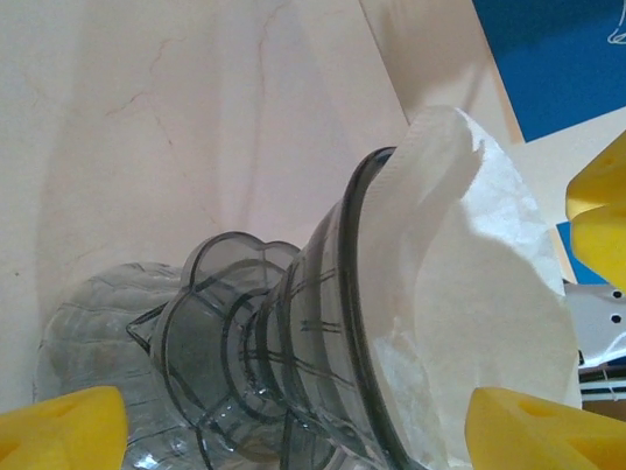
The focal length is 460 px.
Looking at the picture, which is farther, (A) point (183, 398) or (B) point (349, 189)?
(A) point (183, 398)

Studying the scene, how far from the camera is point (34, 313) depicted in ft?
0.659

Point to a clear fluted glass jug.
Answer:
(92,323)

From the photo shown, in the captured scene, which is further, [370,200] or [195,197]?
[195,197]

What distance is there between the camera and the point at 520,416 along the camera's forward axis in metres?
0.078

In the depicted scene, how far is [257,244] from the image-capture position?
0.183 metres

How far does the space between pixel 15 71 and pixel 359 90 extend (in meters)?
0.410

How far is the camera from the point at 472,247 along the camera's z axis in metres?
0.128

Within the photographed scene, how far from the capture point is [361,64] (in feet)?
1.946

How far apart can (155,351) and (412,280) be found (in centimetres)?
8.2

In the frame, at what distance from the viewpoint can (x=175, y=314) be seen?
0.475 feet

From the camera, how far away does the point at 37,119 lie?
8.96 inches

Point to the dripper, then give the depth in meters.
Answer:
(318,299), 0.108 meters

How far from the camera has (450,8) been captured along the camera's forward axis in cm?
64.3

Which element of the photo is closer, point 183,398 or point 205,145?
point 183,398

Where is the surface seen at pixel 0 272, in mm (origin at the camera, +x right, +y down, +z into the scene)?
(-139, 17, 195)

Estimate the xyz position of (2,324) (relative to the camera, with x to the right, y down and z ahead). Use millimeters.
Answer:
(-134, 39, 190)

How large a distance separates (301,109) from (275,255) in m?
0.283

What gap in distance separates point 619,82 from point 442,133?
1.946 feet
